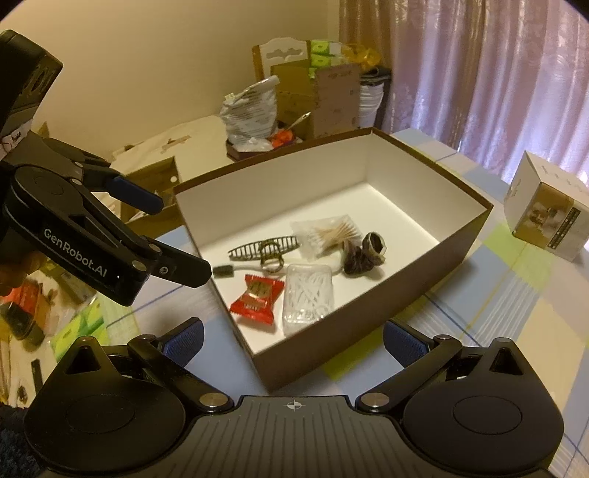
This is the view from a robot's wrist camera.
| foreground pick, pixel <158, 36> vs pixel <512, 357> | pixel <512, 357> |
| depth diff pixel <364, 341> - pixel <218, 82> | -41.8 in |
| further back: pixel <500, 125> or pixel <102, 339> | pixel <500, 125> |
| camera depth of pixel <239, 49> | 50.2 in |
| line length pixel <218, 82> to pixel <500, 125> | 62.2 in |
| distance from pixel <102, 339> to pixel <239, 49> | 63.3 in |
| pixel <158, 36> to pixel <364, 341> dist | 63.9 in |
